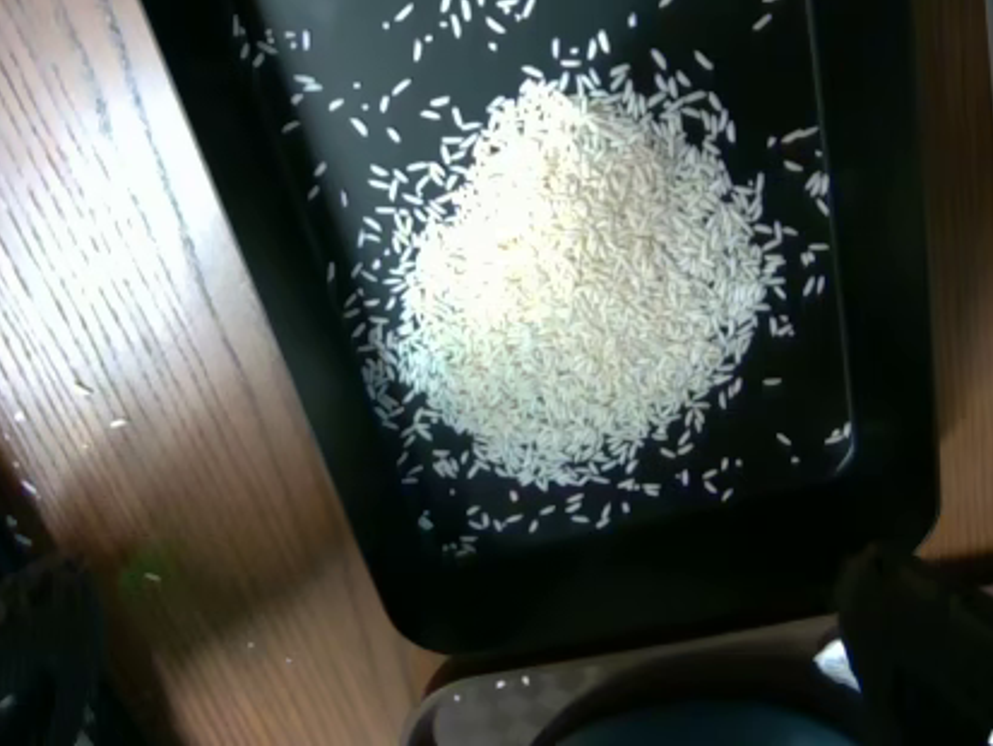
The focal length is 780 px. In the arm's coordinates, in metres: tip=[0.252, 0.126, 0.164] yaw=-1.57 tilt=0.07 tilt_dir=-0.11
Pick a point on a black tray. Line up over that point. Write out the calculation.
Black tray: pixel (893, 241)
Going straight down, the gripper lands at: (458, 219)
Error right in the image ≈ 0.133 m
Error up in the image ≈ 0.000 m
Image right, in the arm's axes = (cos(yaw), sin(yaw)) = (cos(-1.57), sin(-1.57)) = (0.001, -1.000)
Image up, in the arm's axes = (-sin(yaw), cos(yaw)) = (1.000, 0.001)
Move = error right × image right + error up × image up = 0.133 × (0.001, -1.000) + 0.000 × (1.000, 0.001) = (0.000, -0.133) m
Target = tip + move = (0.252, 0.126) + (0.000, -0.133) = (0.252, -0.007) m
Length of the move = √(0.000² + (-0.133)²) = 0.133 m
Lined up to begin with (within 0.02 m)? 0.133 ≥ 0.02, so no
